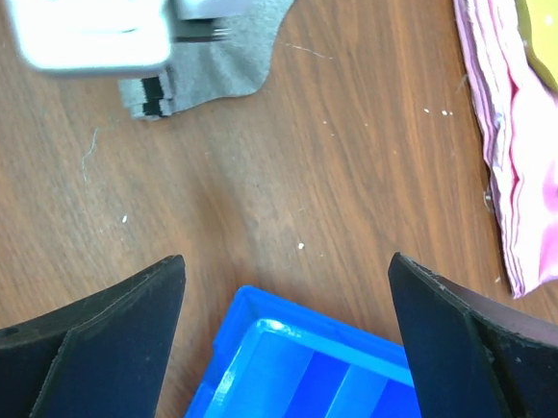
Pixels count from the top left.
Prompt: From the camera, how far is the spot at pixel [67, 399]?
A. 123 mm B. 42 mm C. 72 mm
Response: C

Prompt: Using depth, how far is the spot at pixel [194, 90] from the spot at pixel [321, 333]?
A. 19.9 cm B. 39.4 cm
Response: A

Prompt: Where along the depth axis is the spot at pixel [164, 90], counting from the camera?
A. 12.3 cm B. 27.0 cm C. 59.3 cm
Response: B

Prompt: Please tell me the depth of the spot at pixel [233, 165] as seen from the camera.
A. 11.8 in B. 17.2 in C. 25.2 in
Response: A

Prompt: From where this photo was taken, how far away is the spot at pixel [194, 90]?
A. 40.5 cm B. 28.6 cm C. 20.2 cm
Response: B

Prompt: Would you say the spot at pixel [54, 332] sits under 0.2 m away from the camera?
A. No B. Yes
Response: B

